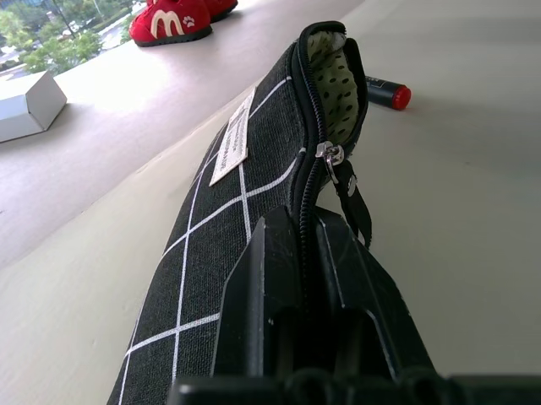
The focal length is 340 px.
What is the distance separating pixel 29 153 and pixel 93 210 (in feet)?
0.521

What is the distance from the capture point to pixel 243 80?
34.7 centimetres

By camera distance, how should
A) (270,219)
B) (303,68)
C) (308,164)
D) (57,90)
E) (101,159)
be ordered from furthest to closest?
(57,90)
(101,159)
(303,68)
(308,164)
(270,219)

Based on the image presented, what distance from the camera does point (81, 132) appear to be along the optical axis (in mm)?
339

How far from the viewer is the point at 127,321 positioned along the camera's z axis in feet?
0.538

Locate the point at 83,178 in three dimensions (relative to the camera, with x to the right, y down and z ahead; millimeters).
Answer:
(-154, -21, 273)

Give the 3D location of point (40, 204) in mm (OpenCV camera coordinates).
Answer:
(-179, 0, 258)

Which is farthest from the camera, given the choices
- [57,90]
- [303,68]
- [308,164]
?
[57,90]

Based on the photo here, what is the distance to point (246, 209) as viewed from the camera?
11.7 centimetres

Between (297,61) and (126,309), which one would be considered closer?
(297,61)

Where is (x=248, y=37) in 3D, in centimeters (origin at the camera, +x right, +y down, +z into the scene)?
(-3.0, -22.8, 45.2)

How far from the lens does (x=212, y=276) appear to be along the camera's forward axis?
11.3cm

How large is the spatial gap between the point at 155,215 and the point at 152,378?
12.7 cm

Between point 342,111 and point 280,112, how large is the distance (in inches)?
1.18

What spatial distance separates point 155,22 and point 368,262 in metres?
0.534

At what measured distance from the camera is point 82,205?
24.6cm

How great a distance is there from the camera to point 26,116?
13.31 inches

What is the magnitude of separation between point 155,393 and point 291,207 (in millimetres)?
74

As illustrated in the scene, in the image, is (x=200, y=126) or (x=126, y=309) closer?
(x=126, y=309)

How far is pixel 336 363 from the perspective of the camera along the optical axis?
63 mm

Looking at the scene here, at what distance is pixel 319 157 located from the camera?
0.101 meters

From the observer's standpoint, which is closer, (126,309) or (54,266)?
(126,309)

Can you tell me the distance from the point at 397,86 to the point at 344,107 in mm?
119
